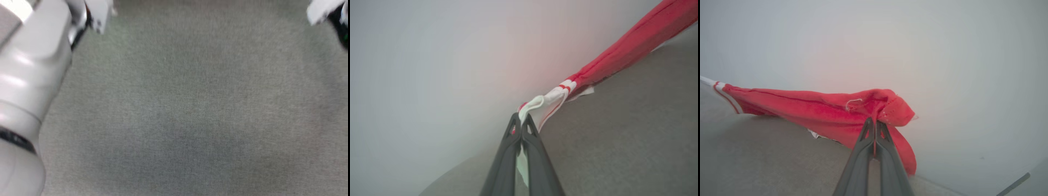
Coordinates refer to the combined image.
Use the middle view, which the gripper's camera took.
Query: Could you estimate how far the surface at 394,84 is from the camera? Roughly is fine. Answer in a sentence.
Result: The range from the camera to the surface at 394,84 is 11 inches.
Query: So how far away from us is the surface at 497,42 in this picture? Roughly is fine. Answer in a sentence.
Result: The distance between the lens and the surface at 497,42 is 11 inches.
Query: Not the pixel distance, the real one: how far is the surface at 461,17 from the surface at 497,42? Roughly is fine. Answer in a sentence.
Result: The surface at 497,42 lies at a distance from the surface at 461,17 of about 3 inches.
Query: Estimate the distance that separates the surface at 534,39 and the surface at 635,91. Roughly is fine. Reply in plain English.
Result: Straight-line distance, the surface at 534,39 to the surface at 635,91: 9 inches.
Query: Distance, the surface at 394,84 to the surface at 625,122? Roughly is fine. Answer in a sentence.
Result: In the real scene, the surface at 394,84 and the surface at 625,122 are separated by 17 inches, point to point.
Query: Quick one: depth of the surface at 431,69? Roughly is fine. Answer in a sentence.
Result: The distance between the camera and the surface at 431,69 comes out to 11 inches.
